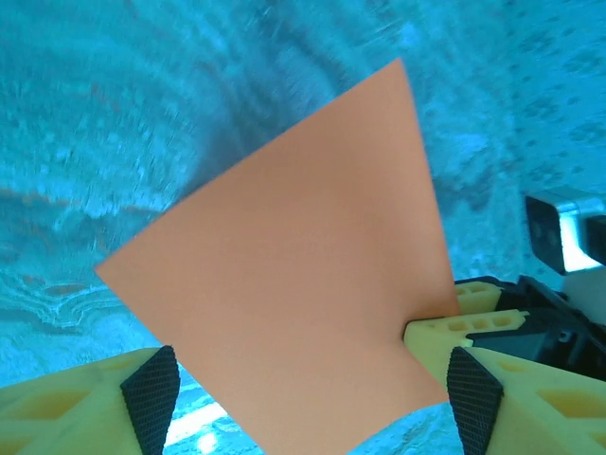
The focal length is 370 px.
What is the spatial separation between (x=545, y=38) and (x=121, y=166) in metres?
0.738

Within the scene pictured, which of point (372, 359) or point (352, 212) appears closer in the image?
point (352, 212)

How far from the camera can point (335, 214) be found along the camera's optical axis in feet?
0.648

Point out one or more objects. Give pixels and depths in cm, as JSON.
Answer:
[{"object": "sheet", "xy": [285, 275], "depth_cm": 19.9}]

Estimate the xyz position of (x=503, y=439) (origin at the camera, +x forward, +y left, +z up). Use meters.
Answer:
(0.068, -0.036, -0.039)

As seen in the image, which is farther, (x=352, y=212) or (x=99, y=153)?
(x=352, y=212)

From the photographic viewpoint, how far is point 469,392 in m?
0.082

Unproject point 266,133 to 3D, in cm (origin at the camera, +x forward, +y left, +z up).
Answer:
(23.4, 2.6, 6.0)

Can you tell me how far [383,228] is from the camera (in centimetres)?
20.3

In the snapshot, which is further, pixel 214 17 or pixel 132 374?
pixel 214 17

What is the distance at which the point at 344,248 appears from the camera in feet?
0.664

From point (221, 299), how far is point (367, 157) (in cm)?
10.5

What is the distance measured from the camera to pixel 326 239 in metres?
0.200

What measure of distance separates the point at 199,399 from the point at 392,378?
116 mm

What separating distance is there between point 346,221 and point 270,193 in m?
0.043

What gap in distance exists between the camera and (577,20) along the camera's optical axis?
60.1 cm

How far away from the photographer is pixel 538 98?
64.6cm

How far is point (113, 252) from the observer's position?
0.166 meters
